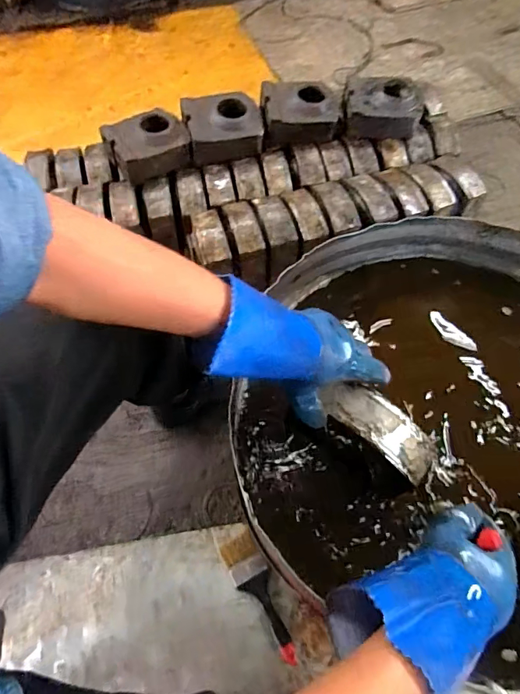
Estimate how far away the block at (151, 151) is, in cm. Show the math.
Endpoints: (113, 158), (188, 132)
True size ≈ 19.7 cm
Size in pixels = √((188 - 113)² + (158 - 132)²) = 79 px
Focal length ≈ 440 px
Depth = focal length · true size / size in pixels = 440 · 19.7 / 79 = 109.7 cm
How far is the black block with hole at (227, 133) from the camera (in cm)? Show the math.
Endpoints: (188, 130), (262, 118)
True size ≈ 19.1 cm
Size in pixels = √((262 - 188)² + (130 - 118)²) = 75 px
Depth = focal length · true size / size in pixels = 440 · 19.1 / 75 = 112.1 cm
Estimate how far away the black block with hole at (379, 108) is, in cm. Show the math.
Endpoints: (344, 108), (424, 108)
True size ≈ 20.6 cm
Size in pixels = 424 - 344 = 80 px
Depth = focal length · true size / size in pixels = 440 · 20.6 / 80 = 113.3 cm
